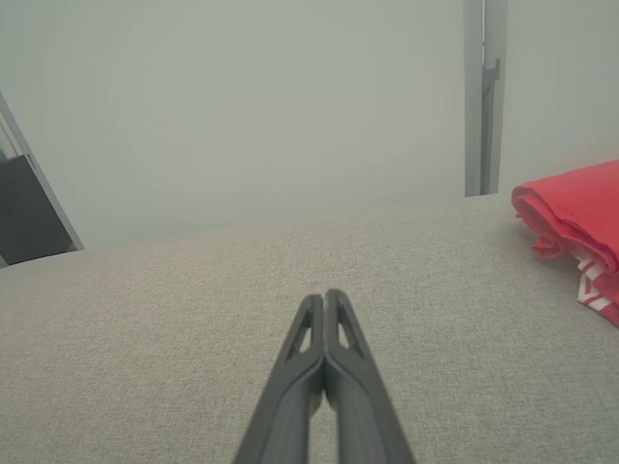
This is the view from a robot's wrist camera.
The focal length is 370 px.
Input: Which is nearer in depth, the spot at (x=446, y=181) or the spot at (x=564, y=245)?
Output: the spot at (x=564, y=245)
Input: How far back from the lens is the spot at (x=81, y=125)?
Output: about 32.1 inches
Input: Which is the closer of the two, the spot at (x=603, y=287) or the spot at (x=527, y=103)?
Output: the spot at (x=603, y=287)
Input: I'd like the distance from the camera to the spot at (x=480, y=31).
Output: about 25.7 inches
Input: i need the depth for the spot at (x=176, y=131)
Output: about 31.2 inches
